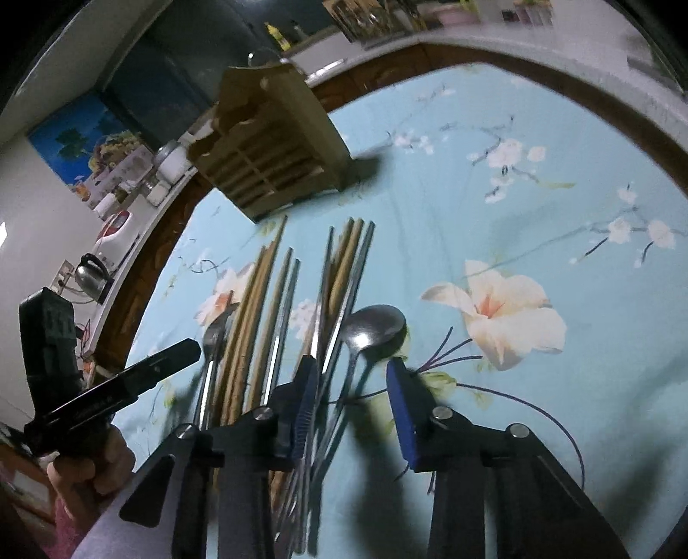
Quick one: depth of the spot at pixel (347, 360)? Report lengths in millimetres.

Roughly 147mm

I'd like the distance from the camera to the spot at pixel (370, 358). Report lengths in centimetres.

Roughly 14.1cm

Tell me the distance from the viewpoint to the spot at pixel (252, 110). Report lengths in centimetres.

Roughly 22.6cm

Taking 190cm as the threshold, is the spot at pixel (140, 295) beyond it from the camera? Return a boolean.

False

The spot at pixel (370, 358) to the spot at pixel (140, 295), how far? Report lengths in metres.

Roughly 1.200m

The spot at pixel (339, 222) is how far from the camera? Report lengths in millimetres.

Roughly 222mm

